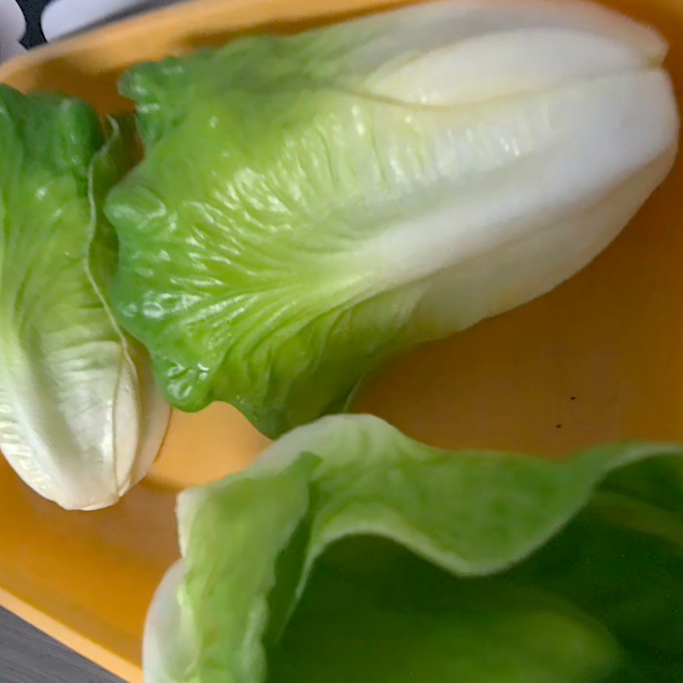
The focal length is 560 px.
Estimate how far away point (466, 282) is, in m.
0.174
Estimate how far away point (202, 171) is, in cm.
17.8
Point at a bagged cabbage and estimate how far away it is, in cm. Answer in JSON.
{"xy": [391, 171], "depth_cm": 15.2}
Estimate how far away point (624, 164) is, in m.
0.144
